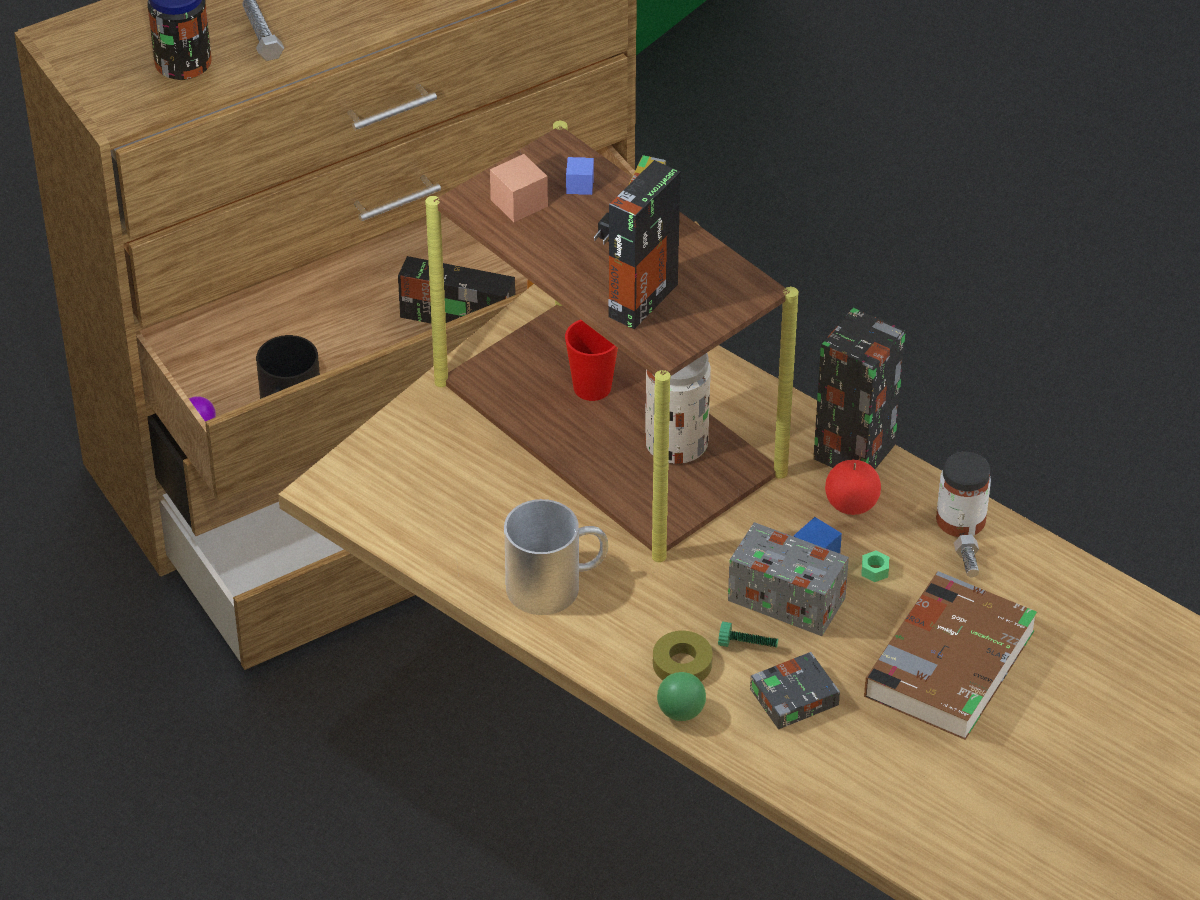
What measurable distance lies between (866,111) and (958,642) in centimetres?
198.5

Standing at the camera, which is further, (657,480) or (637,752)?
(637,752)

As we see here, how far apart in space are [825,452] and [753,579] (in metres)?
0.26

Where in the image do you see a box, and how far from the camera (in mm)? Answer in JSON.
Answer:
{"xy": [858, 390], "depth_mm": 4054}

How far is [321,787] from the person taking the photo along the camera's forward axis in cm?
473.0

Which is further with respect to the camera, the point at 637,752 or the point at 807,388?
the point at 807,388

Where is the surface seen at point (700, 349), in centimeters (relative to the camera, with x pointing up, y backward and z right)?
(11.6, -387.7, 11.6)

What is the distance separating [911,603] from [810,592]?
151mm

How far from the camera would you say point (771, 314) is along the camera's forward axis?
5.40 m

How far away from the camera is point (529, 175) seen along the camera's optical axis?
401.2 centimetres

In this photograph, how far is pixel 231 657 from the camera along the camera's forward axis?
16.065 feet

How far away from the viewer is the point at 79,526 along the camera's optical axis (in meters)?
5.08

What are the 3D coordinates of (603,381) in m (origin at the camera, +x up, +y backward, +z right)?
(0.086, -4.216, 0.004)

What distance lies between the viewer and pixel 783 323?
3.97 metres

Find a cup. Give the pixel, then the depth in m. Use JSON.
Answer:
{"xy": [590, 361], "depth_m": 4.178}

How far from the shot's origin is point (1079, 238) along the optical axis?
5523mm

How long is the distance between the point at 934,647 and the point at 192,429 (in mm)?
1203

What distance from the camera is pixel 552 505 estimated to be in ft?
13.09
